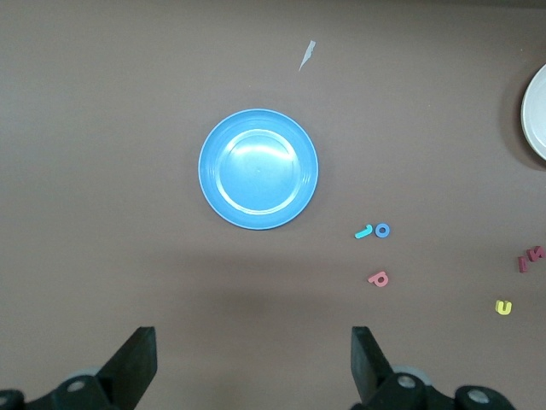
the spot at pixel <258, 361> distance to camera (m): 0.593
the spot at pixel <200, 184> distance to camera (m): 0.569
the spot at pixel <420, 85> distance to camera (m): 0.558
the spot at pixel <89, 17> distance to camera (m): 0.546
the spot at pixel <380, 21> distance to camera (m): 0.551
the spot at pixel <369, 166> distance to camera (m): 0.568
